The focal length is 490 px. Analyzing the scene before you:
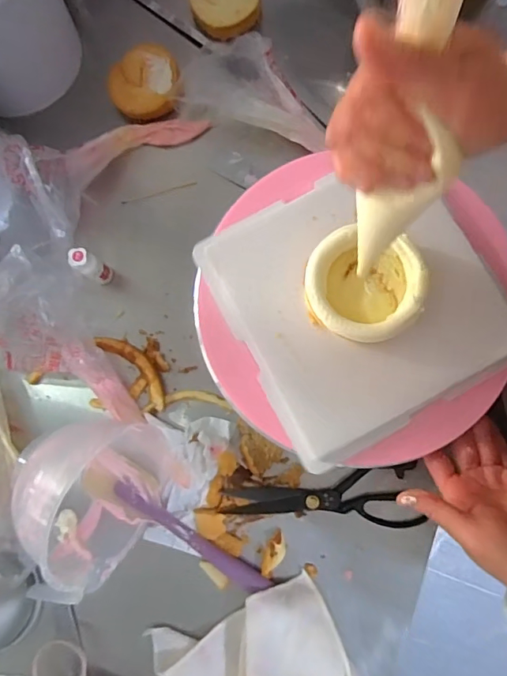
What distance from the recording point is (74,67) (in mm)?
637

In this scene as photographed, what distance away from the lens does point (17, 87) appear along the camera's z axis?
58.8 cm

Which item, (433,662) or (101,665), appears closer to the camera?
(101,665)

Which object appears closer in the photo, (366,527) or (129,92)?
(366,527)

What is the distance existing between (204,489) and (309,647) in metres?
0.184

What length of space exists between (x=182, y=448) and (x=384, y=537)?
24.0cm

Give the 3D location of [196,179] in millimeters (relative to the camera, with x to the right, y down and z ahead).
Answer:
(-70, -197, 598)

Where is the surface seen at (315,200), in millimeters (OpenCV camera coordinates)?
(57, -125, 434)

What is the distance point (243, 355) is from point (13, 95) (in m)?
0.450

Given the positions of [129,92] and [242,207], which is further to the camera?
[129,92]

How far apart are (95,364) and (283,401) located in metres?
0.241

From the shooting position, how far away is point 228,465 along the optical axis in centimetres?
52.2

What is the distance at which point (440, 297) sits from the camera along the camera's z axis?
1.369ft

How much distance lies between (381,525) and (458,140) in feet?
1.384

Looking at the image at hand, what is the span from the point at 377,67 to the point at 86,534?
0.497 meters

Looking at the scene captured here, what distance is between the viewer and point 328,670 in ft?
1.602

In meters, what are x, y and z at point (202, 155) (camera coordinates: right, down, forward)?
(-0.062, -0.228, 0.601)

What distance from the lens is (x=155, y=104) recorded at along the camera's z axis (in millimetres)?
591

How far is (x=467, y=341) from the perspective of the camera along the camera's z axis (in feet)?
1.344

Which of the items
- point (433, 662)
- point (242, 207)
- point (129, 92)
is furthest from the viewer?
point (433, 662)

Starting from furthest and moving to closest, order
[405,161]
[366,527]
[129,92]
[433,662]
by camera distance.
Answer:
[433,662]
[129,92]
[366,527]
[405,161]

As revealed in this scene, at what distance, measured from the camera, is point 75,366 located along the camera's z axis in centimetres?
53.5

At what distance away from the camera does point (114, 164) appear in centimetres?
61.2
